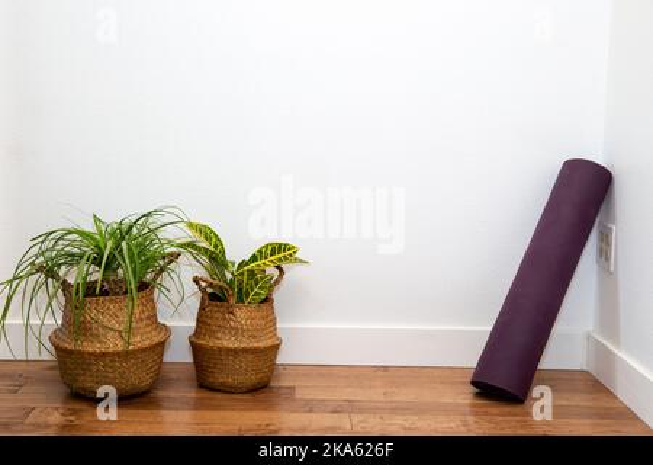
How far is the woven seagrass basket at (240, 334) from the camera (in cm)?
197.6
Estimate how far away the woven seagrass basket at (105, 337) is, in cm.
186.4
